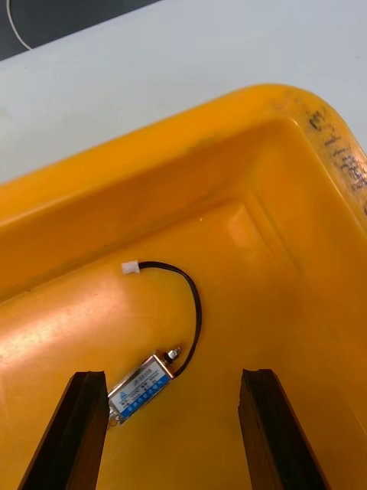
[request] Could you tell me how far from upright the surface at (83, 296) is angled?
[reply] 90°
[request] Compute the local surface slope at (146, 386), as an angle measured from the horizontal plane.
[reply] 3°
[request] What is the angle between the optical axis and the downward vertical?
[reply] 14°
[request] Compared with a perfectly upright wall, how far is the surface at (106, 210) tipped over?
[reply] 2°
